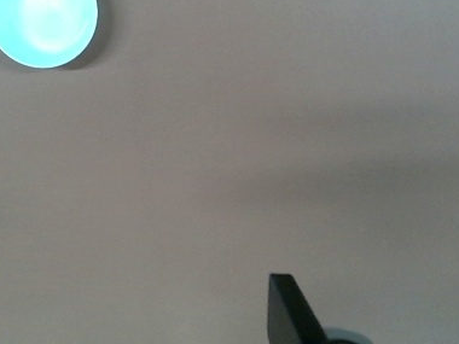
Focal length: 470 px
Operator: Gripper needs to face the light blue bowl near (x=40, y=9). What's the shift across and up/down?
A: left 128mm; down 136mm B: right 128mm; up 136mm C: right 128mm; down 136mm D: left 128mm; up 136mm
Robot: D
Operator: For this image, determine the depth of the light blue bowl.
A: 231mm B: 350mm C: 529mm
Robot: C
